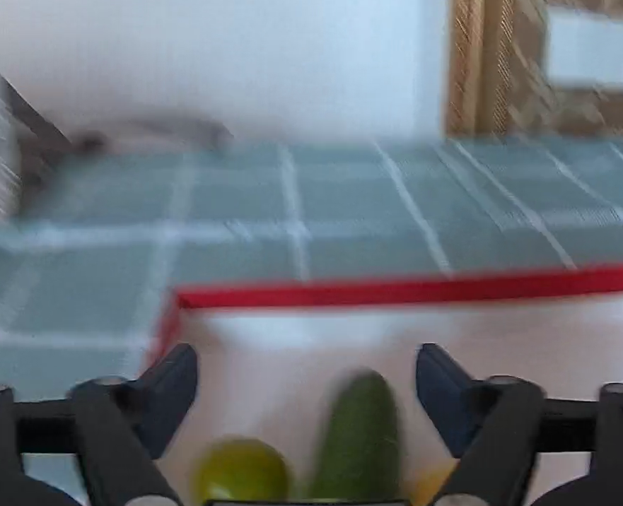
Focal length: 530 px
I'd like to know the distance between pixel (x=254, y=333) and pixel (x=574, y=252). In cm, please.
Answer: Somewhere around 22.8 cm.
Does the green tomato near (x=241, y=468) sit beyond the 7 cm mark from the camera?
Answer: yes
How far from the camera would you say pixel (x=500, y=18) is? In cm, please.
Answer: Roughly 52.9 cm.
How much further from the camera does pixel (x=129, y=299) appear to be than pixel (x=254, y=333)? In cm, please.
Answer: About 3.9 cm.
